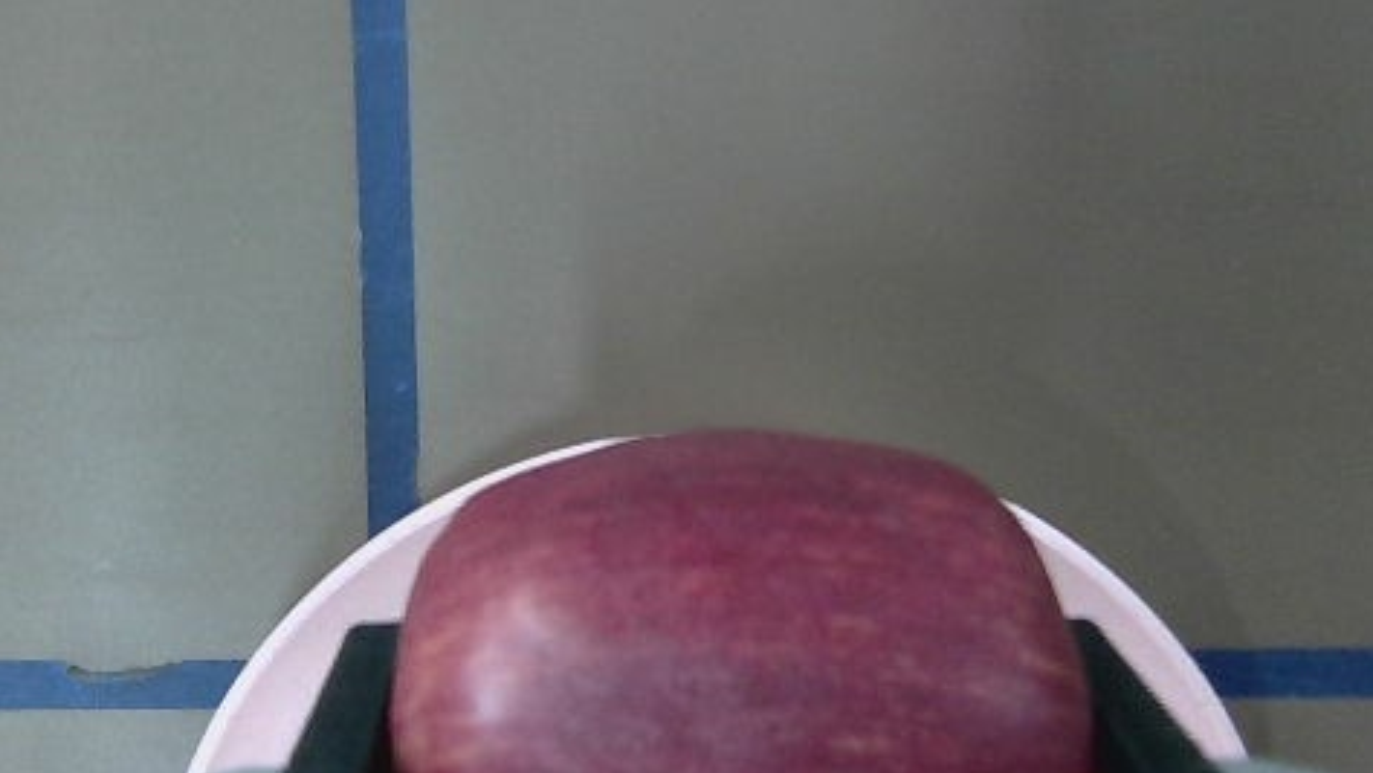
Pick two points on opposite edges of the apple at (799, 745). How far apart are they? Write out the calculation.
Real size ≈ 6.6 cm
Edge pixels: (395, 745), (1090, 745)
Size in the image = 1090 − 395 = 695 px
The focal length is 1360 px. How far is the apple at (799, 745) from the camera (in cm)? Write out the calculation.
Depth = focal length × real size / size in the image = 1360 × 6.6 / 695 = 12.9 cm
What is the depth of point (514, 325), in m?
0.25
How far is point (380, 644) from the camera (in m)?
0.14
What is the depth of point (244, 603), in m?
0.26
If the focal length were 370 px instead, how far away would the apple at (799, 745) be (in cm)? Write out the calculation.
Depth = focal length × real size / size in the image = 370 × 6.6 / 695 = 3.5 cm
